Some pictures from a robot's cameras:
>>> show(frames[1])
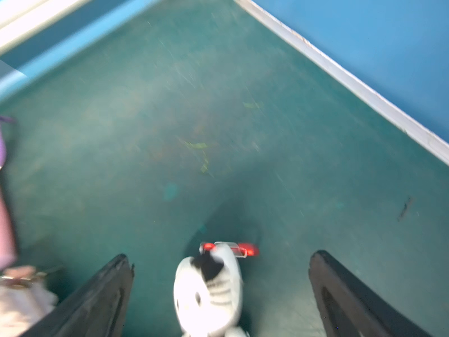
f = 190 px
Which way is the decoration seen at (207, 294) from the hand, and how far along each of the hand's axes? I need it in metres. 0.008 meters left; 0.069 meters down; 0.026 meters forward
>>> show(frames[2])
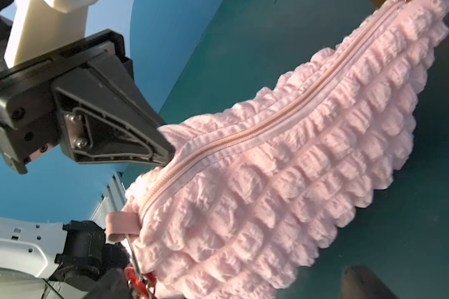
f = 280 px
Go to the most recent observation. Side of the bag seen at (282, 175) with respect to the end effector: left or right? right
